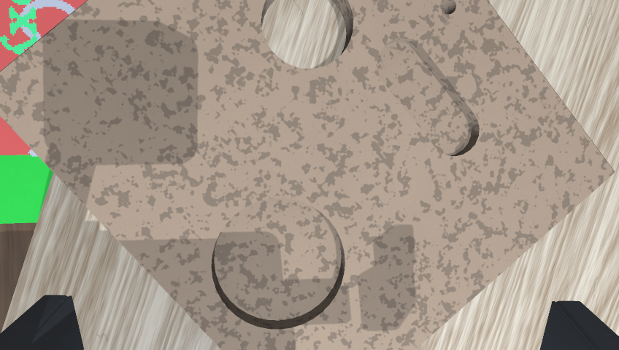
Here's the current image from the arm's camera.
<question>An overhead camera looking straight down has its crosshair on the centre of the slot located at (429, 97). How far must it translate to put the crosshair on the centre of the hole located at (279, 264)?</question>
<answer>roughly 0.08 meters</answer>
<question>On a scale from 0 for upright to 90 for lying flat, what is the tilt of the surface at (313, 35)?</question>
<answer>roughly 90°</answer>
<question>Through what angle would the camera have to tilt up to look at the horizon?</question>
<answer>roughly 83°</answer>
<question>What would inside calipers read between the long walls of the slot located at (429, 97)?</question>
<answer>roughly 0.02 meters</answer>
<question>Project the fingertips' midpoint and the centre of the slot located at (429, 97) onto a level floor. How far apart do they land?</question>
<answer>roughly 0.08 meters</answer>
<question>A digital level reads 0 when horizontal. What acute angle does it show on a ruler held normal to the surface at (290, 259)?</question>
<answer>roughly 90°</answer>
